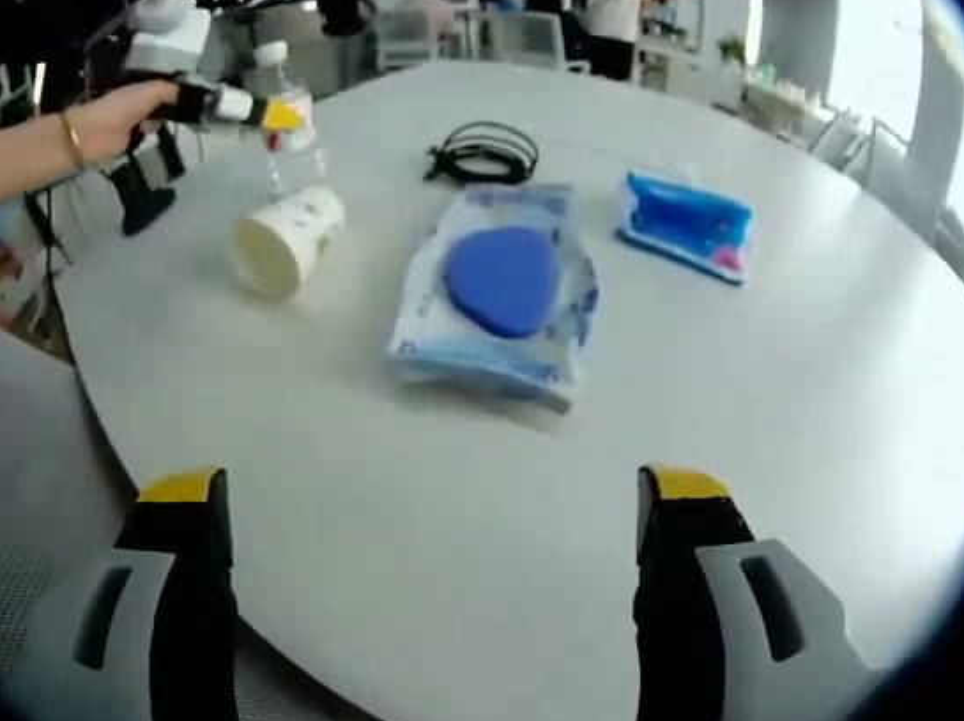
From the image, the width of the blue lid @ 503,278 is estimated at 7.7 cm.
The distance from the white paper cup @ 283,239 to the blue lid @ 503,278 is 14.8 cm.
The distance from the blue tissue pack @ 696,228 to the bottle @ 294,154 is 39.1 cm.
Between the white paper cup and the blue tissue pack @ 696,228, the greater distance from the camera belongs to the blue tissue pack.
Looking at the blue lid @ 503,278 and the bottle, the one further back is the bottle.
